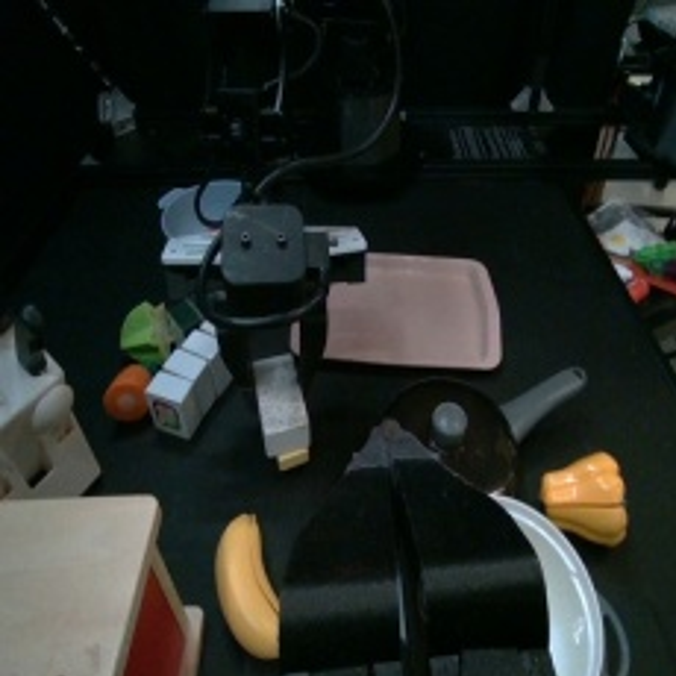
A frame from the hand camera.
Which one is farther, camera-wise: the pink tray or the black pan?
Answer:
pink tray
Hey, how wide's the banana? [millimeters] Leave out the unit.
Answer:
35
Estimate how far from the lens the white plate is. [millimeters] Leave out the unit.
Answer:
275
